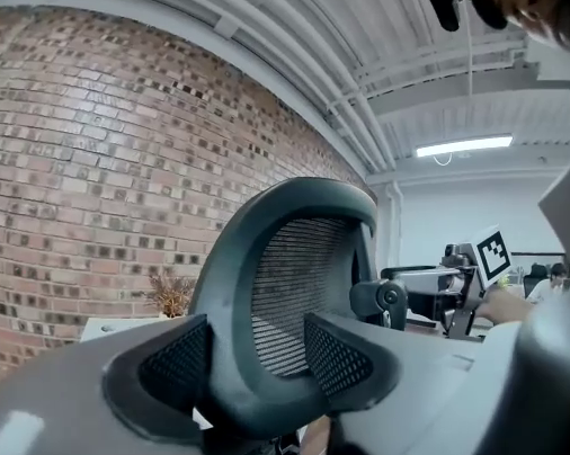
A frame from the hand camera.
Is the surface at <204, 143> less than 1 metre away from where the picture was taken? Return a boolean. true
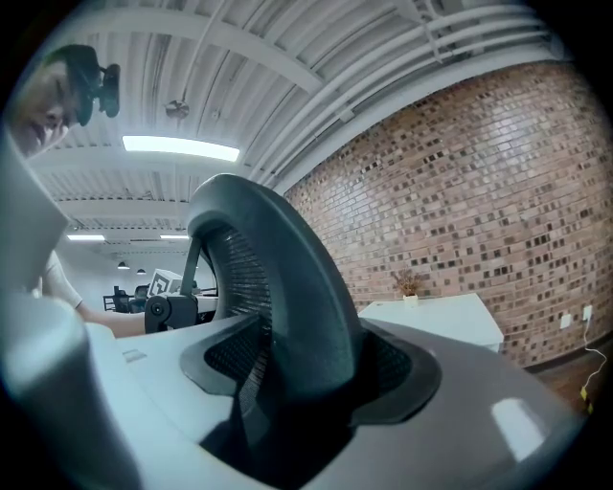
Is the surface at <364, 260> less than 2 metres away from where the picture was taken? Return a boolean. true
